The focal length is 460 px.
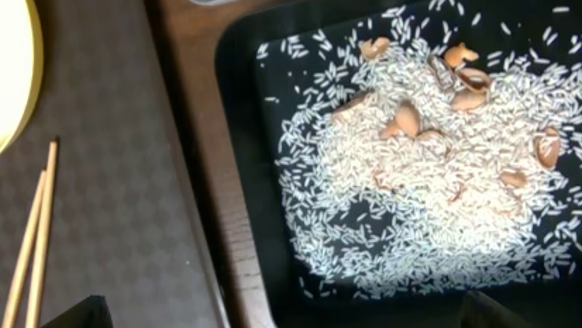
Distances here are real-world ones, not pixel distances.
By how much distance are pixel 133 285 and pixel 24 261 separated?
90 millimetres

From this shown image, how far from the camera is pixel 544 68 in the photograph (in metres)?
0.244

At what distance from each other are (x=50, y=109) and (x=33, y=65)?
0.032m

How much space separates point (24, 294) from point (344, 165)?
0.260m

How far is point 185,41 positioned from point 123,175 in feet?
0.323

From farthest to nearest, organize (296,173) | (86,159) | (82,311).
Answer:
(86,159)
(296,173)
(82,311)

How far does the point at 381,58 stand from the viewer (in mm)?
260

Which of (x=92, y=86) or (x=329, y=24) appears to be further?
(x=92, y=86)

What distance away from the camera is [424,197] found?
0.265 meters

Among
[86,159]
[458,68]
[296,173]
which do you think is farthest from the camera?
[86,159]

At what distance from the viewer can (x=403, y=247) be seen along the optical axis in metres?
0.273

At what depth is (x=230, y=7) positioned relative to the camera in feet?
0.907

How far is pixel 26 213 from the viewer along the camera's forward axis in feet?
1.067

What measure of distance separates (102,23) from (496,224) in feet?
0.888

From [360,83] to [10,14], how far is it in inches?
9.43

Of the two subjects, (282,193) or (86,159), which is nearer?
(282,193)

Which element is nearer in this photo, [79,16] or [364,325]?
[364,325]

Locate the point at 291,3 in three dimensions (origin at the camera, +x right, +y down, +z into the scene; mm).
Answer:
(0, -88, 250)

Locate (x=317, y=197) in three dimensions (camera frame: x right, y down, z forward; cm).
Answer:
(1.6, 2.1, 27.9)

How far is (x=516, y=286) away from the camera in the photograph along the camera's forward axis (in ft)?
0.853

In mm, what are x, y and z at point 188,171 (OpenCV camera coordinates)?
(-67, 5, 295)

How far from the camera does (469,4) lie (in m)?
0.247

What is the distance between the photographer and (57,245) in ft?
1.063
